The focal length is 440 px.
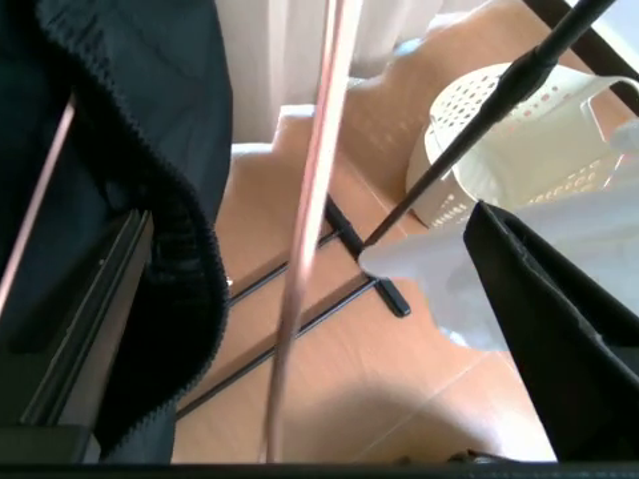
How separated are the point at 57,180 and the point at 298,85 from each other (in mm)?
1001

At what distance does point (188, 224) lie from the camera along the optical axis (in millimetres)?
215

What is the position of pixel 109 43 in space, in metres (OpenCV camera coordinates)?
(-0.098, -0.092, 0.194)

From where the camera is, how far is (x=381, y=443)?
1.06 meters

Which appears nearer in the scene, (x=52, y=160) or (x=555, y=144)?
(x=52, y=160)

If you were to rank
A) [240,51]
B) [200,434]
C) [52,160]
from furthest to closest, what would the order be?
[200,434]
[240,51]
[52,160]

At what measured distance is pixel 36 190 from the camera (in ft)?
0.60

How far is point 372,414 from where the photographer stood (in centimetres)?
107.9

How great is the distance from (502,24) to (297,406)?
1.29 m

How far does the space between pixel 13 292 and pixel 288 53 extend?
91.3 centimetres

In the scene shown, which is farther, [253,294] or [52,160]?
[253,294]

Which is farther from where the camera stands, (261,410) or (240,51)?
(261,410)

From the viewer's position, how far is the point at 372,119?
1292 mm

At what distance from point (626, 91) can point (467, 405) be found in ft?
3.28

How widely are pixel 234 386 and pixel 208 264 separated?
0.93 metres

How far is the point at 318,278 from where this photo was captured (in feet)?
3.76

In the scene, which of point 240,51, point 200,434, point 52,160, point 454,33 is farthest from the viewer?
point 454,33

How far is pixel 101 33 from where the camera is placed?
0.19 m

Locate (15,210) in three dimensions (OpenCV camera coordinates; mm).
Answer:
(-134, -13, 178)

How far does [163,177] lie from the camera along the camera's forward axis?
0.20 m

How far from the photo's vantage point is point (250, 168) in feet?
3.97

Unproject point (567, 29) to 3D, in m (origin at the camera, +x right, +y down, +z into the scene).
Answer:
(0.192, -0.163, 0.358)

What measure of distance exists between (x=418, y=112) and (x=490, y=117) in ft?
2.86
